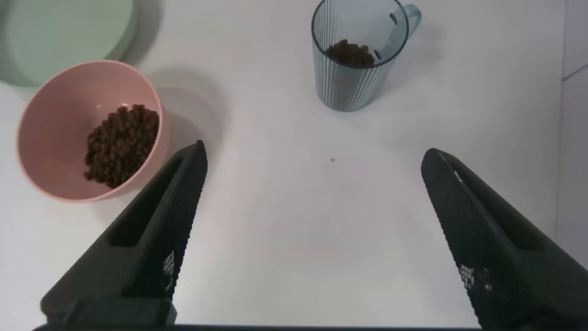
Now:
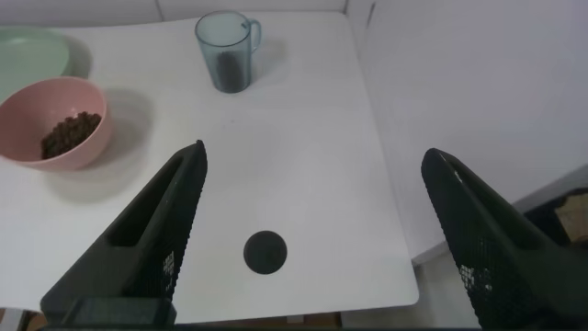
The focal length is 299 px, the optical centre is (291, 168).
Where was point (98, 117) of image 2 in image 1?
[156, 116]
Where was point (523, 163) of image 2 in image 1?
out of view
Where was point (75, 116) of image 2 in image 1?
[130, 108]
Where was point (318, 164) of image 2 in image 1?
[441, 264]
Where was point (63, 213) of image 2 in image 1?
hidden
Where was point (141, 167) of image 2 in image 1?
[199, 203]
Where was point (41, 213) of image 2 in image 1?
[79, 237]
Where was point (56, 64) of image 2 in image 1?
[116, 16]
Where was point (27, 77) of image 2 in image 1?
[81, 30]
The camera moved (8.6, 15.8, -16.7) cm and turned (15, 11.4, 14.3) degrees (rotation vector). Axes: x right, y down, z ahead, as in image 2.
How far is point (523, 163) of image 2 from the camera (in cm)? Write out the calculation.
Same point in image 1: out of view, so can't triangulate
Estimated depth ≈ 23.2 cm
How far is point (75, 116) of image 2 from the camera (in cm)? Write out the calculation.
Same point in image 1: (130, 108)
Lens distortion: small
Without the rotation = (130, 108) rotated by (-15, -11.4, -14.3) degrees = (42, 239)
Shift in y = 239 - 116 = 123 px
Pixels from centre = 239 - 168 = 71 px
Depth = (focal length * move down - pixels from centre * move ahead) / shift = (299 * 15.8 - 71 * (-16.7)) / 123 = (4724.2 - (-1185.7)) / 123 = 5909.9 / 123 = 48.0 cm
